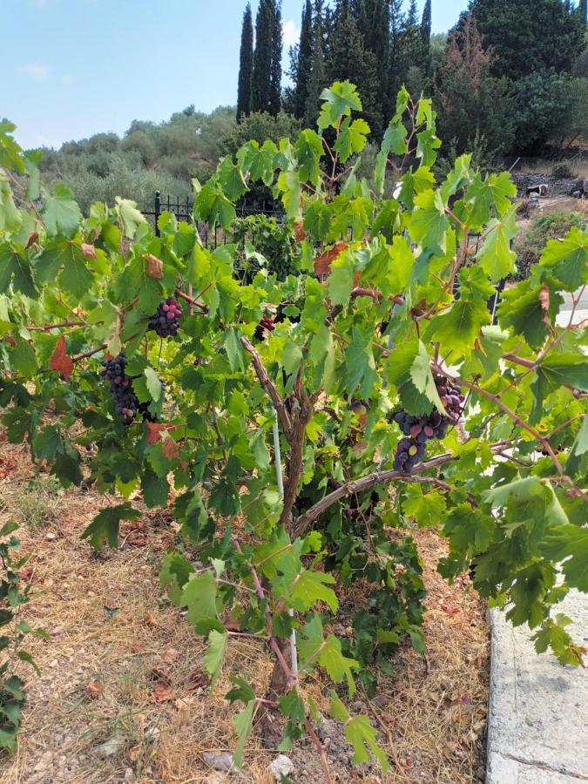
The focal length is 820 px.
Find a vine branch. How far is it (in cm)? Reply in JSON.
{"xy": [269, 388], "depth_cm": 183.2}
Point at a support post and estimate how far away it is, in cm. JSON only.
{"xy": [280, 490], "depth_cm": 194.0}
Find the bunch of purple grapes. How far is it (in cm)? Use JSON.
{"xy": [426, 426], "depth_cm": 156.7}
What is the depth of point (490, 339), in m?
1.556
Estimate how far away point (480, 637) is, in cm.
246.3
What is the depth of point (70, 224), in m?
1.457
